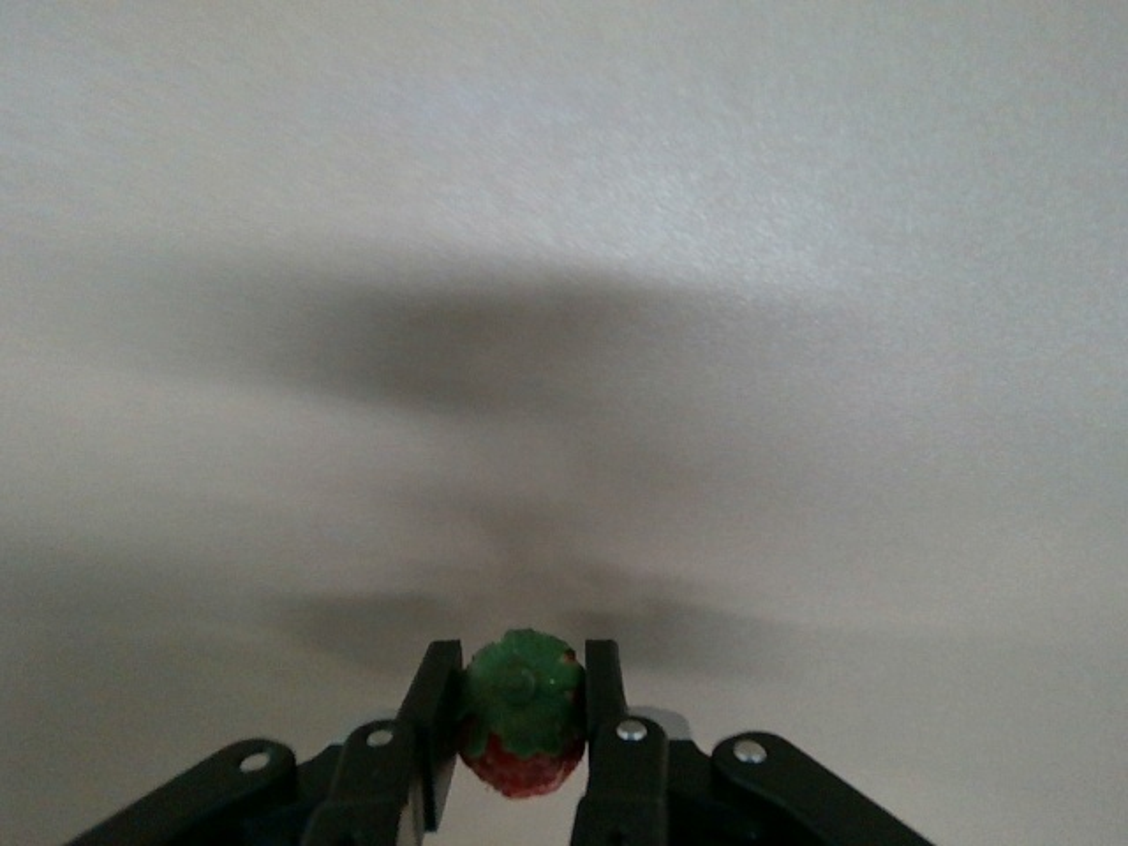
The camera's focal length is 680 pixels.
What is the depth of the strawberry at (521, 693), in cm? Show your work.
Real size ≈ 3.3 cm
Opposite edges: (521, 630), (521, 797)
Apparent size = 797 - 630 = 167 px
Distance = focal length * real size / apparent size = 680 * 3.3 / 167 = 13.4 cm
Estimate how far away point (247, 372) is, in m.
0.18
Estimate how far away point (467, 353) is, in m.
0.17
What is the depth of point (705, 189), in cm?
16.3
